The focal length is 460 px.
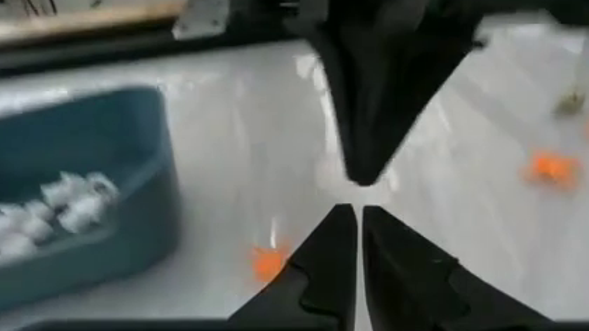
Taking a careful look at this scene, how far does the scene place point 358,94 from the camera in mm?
185

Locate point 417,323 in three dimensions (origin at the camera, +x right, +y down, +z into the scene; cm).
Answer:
(1.8, 2.3, 6.5)

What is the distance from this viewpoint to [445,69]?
181 mm

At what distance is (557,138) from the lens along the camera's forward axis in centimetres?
27.0

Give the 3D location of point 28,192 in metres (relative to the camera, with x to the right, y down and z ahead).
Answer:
(-0.163, 0.016, 0.288)

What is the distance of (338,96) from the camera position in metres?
0.19

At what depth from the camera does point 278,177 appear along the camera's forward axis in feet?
0.91

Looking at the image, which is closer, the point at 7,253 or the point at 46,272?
the point at 46,272

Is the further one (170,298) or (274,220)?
(274,220)

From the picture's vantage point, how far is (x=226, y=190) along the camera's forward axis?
276mm

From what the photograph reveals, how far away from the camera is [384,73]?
17.2 centimetres

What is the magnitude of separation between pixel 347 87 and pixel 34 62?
1.220ft

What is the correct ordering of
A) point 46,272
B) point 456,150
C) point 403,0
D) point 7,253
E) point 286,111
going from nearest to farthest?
point 403,0 → point 46,272 → point 7,253 → point 456,150 → point 286,111

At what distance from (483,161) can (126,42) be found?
346 mm

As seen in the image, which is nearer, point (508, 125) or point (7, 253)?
point (7, 253)

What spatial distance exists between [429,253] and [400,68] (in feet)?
0.36

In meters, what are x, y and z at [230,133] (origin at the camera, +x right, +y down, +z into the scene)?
(-0.044, -0.022, 0.321)

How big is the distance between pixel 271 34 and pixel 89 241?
10.64 inches

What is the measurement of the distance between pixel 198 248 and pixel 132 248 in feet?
0.11

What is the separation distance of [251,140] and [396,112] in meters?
0.14

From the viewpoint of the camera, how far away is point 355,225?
9.3 centimetres

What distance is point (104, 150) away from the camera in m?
0.29

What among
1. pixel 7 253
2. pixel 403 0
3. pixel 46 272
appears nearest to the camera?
pixel 403 0
